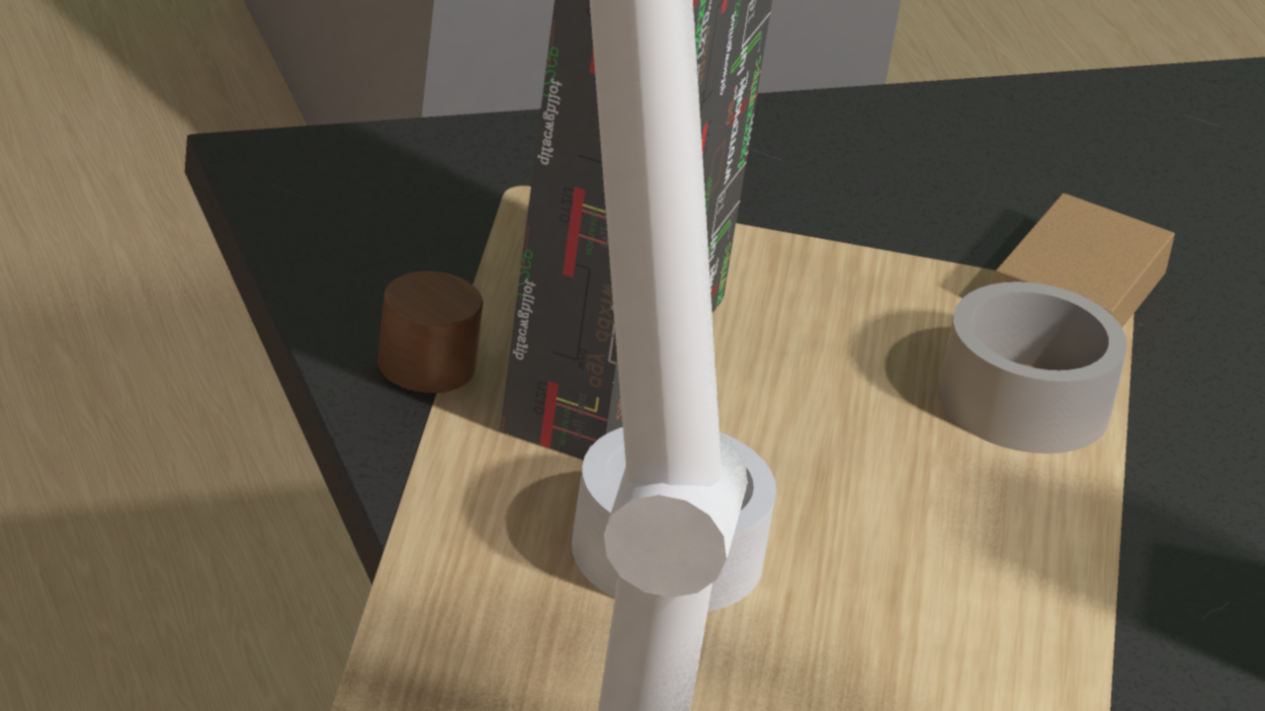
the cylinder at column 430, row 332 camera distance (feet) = 7
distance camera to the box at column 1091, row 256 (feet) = 7
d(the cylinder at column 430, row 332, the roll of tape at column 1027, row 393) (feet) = 1
